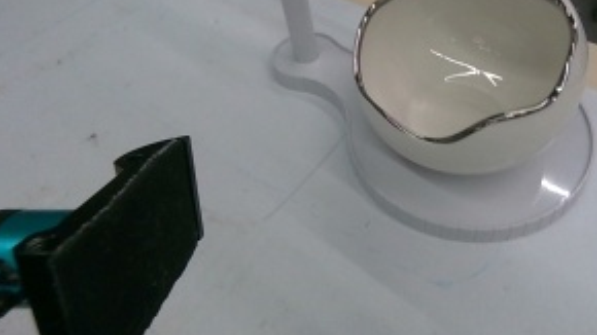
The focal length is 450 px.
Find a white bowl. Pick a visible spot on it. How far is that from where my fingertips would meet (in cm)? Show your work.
Where the fingertips would meet: at (396, 169), depth ≈ 11.2 cm
White bowl: at (470, 48), depth ≈ 30.6 cm
Forward = object depth - fingertip depth = 30.6 - 11.2 = 19.4 cm
Right of the fingertips ≈ 6.6 cm
Down from the fingertips ≈ -6.9 cm
Total distance = √(forward² + right² + down²) = √(19.4² + 6.6² + (-6.9)²) = 21.6 cm
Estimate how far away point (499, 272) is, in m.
0.257
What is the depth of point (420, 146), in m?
0.238
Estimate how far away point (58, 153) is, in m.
0.335
